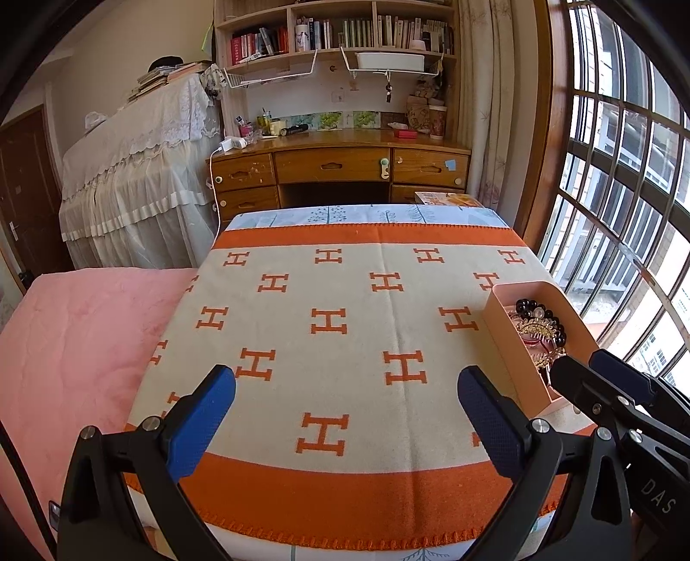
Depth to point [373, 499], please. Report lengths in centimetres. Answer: 18.2 cm
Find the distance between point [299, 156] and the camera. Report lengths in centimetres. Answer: 100.9 cm
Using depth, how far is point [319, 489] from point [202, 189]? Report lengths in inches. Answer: 54.2 in
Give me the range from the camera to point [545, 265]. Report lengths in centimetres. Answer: 89.0 cm
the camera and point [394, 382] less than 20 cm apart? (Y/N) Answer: N
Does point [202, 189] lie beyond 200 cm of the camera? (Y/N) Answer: N
